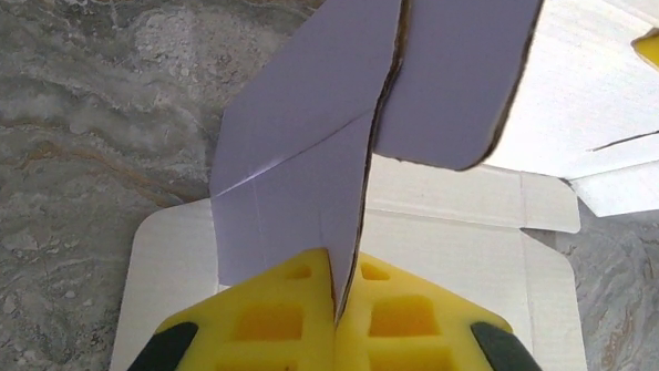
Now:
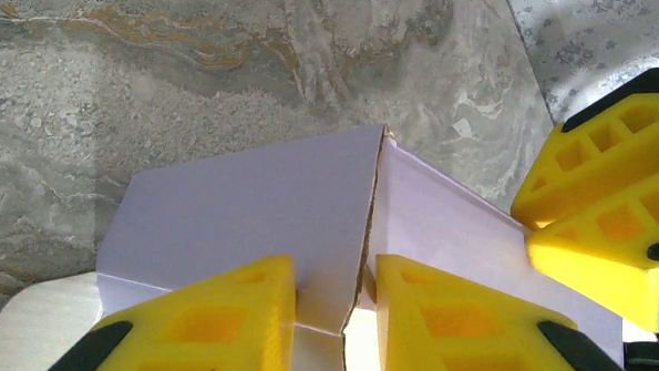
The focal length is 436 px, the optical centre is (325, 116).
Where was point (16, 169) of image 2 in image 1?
[173, 110]
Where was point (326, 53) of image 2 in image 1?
hidden
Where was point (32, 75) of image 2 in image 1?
[178, 34]
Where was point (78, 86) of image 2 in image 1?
[214, 42]
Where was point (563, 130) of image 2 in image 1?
moved
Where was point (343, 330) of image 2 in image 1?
moved
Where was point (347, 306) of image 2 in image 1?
moved
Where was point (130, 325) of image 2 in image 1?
on the gripper
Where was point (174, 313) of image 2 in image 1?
on the gripper
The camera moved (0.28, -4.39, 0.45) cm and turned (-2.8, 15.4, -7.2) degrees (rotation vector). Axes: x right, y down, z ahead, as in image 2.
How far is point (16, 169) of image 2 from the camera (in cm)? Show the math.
Same point in image 1: (173, 110)
Lens distortion: small
With the camera's turn undone = (173, 110) rotated by (2.8, -15.4, 7.2) degrees = (27, 56)
Parallax in y = 56 - 169 = -113 px
Pixels from centre = 56 - 116 = -60 px
Depth = (focal length × move down - pixels from centre × move ahead) / parallax = (436 × (-4.39) - (-60) × 0.45) / (-113) = (-1914.04 - (-27)) / (-113) = -1887.04 / (-113) = 16.7 cm
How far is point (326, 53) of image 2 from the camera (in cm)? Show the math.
Same point in image 1: hidden, so can't triangulate
Depth by eye ≈ 30.1 cm
